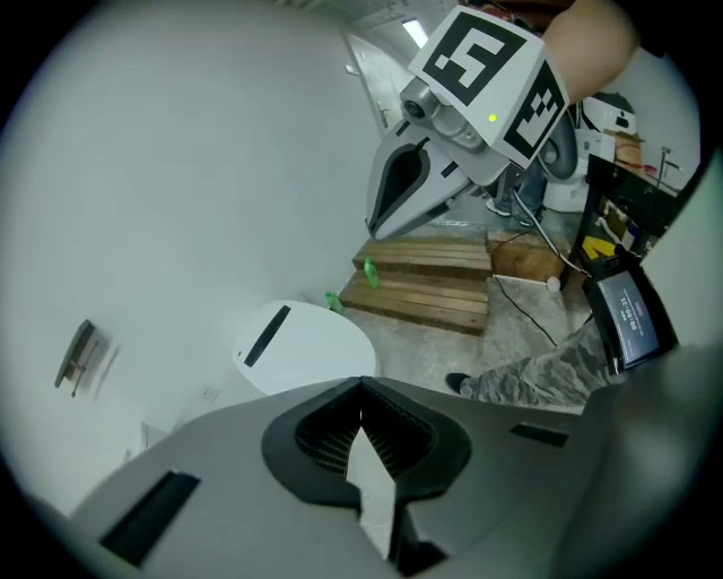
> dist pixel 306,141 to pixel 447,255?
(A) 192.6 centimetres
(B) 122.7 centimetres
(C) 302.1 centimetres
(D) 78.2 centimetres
B
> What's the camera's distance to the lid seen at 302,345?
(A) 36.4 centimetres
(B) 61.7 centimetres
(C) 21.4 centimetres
B
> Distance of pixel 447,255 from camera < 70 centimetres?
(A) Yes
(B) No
B
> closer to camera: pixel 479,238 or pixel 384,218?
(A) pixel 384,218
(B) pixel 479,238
A
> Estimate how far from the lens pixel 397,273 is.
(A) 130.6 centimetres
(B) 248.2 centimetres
A
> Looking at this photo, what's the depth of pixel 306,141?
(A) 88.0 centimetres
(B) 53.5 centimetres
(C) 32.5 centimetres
A
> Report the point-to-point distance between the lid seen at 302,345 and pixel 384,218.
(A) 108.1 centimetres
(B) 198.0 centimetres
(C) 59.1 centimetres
C
